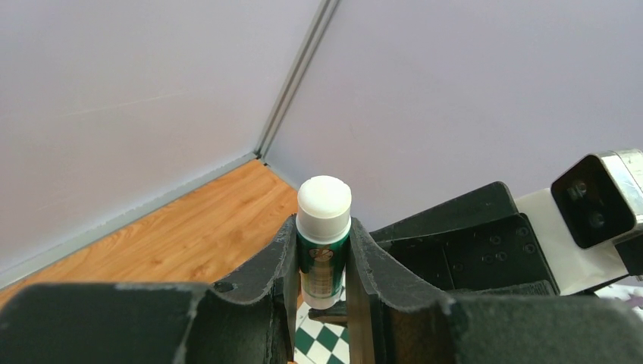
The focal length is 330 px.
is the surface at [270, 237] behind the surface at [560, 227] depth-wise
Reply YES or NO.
YES.
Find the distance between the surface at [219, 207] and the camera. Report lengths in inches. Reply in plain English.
28.0 inches.
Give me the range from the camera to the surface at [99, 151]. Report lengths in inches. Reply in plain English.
It's 18.3 inches away.
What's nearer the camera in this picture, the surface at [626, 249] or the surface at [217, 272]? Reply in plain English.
The surface at [626, 249] is closer to the camera.
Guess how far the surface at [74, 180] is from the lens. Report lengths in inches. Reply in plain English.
About 18.1 inches.
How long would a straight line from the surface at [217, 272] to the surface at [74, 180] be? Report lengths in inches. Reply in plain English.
They're about 10.5 inches apart.
